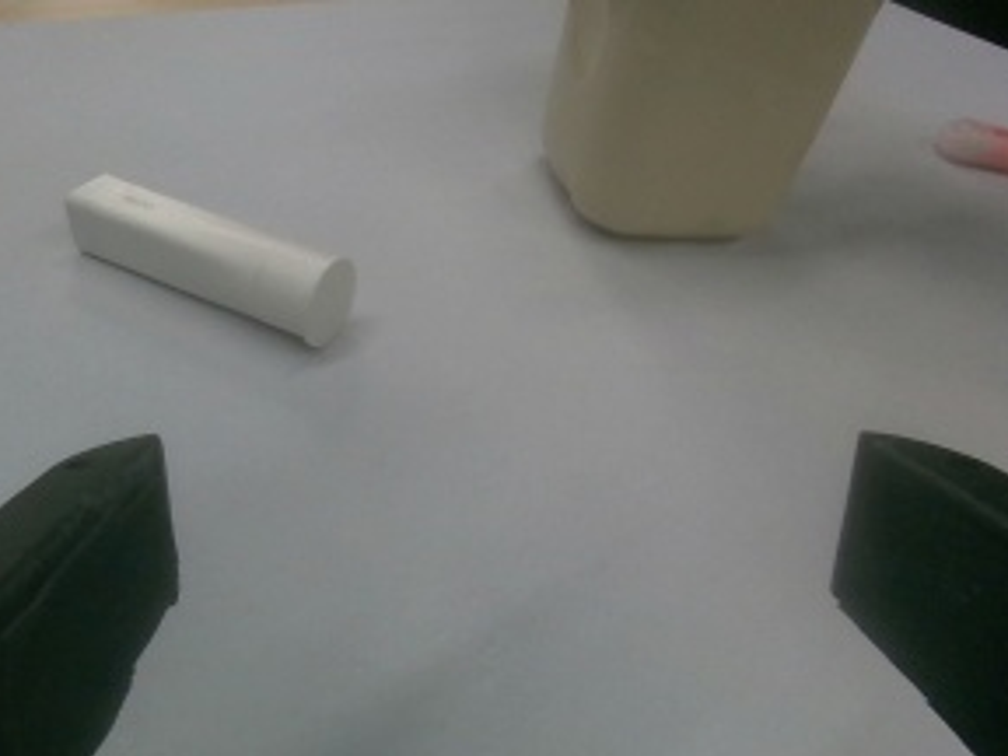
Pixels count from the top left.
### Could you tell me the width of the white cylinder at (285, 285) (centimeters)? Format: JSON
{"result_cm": 2.4}

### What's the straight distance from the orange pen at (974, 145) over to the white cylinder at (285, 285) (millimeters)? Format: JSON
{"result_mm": 358}

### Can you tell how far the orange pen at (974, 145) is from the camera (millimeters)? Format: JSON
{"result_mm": 365}

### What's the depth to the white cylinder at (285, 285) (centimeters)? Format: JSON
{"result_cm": 20.3}

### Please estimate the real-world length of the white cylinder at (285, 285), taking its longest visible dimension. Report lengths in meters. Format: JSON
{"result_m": 0.090}

